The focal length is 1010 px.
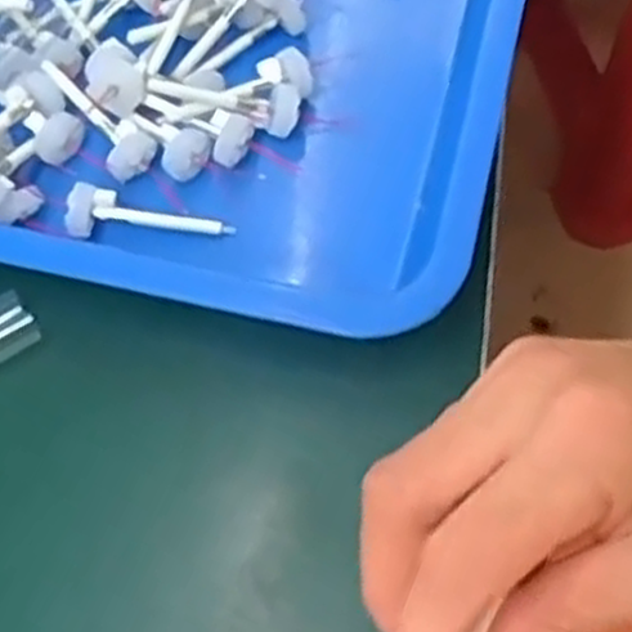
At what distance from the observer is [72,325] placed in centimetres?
37.5

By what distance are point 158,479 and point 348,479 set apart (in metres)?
0.065

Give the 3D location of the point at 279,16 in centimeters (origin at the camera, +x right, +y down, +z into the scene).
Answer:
(-1.5, -12.3, 40.6)

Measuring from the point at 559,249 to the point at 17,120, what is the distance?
0.878 meters

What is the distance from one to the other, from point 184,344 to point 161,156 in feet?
0.241

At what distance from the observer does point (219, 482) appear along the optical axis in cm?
35.3

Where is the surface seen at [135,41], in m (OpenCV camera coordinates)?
(-0.071, -0.108, 0.391)

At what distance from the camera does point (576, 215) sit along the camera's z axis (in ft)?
3.781

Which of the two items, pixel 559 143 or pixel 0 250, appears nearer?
pixel 0 250

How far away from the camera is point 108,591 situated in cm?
34.1

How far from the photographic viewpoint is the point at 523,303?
1.174 meters

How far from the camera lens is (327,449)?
353 millimetres

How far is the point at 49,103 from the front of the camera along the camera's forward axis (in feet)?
1.277

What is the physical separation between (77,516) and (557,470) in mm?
185

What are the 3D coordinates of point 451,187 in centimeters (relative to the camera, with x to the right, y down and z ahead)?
(5.1, -4.8, 37.6)

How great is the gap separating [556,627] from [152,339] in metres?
0.182

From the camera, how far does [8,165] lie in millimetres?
380

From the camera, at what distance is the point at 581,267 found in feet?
3.838

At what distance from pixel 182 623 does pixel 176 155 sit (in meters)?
0.167

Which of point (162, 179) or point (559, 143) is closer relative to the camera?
point (162, 179)
